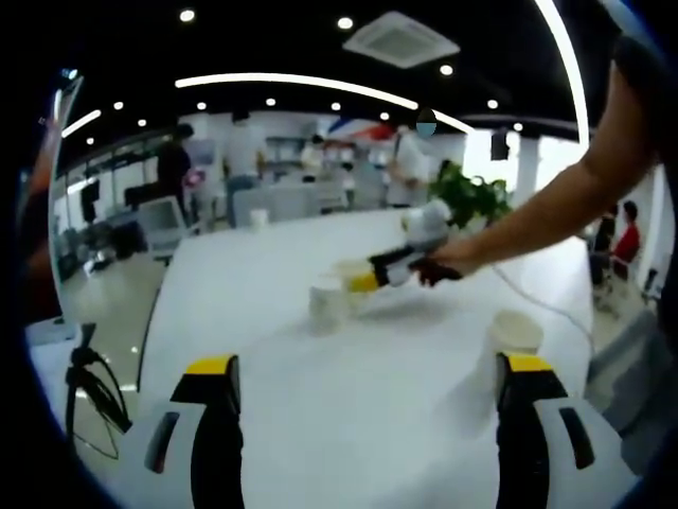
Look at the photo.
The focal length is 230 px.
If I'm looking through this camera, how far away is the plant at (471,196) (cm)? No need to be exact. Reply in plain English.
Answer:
Looking through the camera, the plant at (471,196) is about 73 cm away.
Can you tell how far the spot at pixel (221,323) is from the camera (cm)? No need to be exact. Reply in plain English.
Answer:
From the lens, the spot at pixel (221,323) is about 34 cm away.
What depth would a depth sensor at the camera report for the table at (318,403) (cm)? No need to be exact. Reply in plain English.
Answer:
The distance between the lens and the table at (318,403) is 23 cm.
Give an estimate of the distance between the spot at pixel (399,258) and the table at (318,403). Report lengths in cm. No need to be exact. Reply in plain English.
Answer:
The table at (318,403) lies at a distance from the spot at pixel (399,258) of about 25 cm.
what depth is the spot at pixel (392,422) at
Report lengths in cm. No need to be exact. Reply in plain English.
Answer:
The spot at pixel (392,422) has a depth from the camera of 21 cm.
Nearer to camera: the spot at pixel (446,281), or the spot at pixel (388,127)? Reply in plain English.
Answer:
Of the two, the spot at pixel (446,281) and the spot at pixel (388,127), the one nearest the camera is the spot at pixel (446,281).
